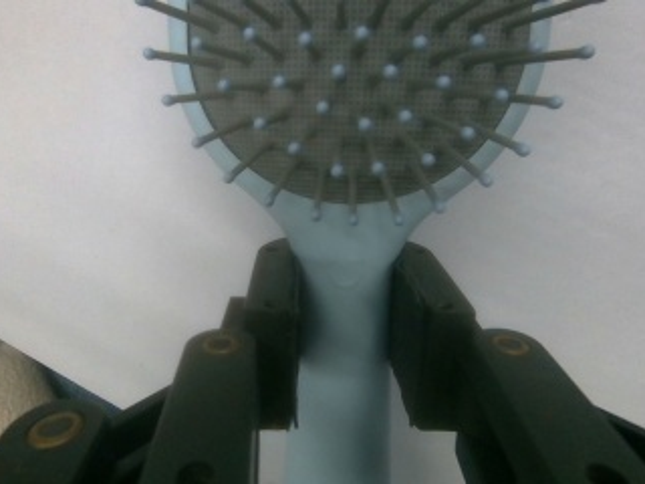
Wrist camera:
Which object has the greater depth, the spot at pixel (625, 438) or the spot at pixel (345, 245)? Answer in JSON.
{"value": "spot at pixel (345, 245)"}
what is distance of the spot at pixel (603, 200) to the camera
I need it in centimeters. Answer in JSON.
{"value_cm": 13.3}
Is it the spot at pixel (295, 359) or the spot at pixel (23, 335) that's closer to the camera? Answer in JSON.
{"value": "spot at pixel (295, 359)"}
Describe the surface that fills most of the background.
It is a plain, whitish, smooth-looking surface.
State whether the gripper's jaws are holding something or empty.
The jaws are closed around a pale-blue handle.
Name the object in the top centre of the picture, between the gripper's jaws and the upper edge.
A hairbrush head with bristles
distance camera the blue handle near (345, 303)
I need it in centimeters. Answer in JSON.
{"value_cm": 9.0}
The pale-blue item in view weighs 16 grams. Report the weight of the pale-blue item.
The pale-blue item weighs 16 grams.
